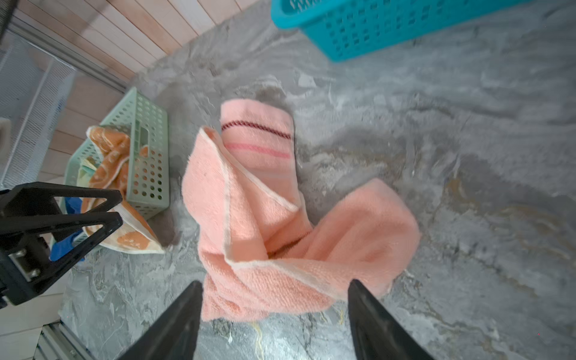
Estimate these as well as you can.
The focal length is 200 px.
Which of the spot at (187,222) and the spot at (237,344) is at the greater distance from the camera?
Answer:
the spot at (187,222)
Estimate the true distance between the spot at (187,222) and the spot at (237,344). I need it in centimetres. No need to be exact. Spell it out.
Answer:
twenty centimetres
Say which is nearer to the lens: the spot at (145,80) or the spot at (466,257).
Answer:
the spot at (466,257)
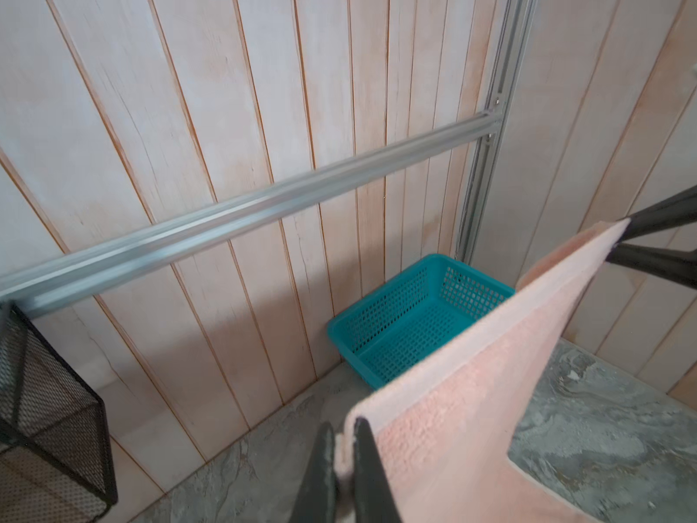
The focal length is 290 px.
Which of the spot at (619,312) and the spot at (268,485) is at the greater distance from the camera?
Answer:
the spot at (619,312)
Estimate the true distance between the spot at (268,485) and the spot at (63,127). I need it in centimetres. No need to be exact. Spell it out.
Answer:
forty-eight centimetres
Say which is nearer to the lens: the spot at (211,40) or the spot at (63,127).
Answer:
the spot at (63,127)
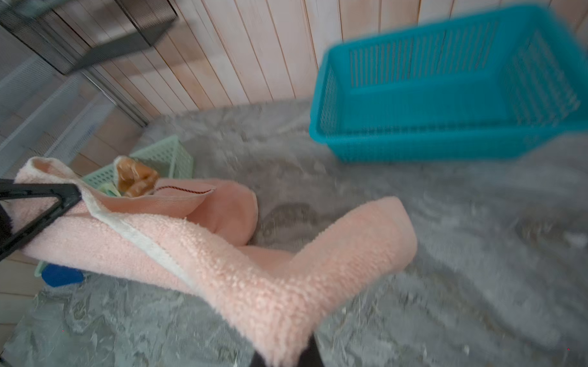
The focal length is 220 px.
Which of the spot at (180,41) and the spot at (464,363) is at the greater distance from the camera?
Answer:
the spot at (180,41)
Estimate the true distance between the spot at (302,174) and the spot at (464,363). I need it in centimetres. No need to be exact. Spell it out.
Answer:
thirty-four centimetres
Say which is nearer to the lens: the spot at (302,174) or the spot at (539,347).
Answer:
the spot at (539,347)
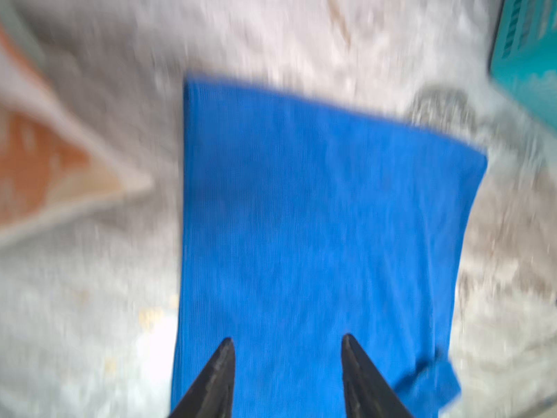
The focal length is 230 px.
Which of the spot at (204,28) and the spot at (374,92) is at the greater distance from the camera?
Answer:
the spot at (374,92)
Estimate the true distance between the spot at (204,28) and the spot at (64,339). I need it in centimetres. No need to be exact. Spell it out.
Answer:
twenty centimetres
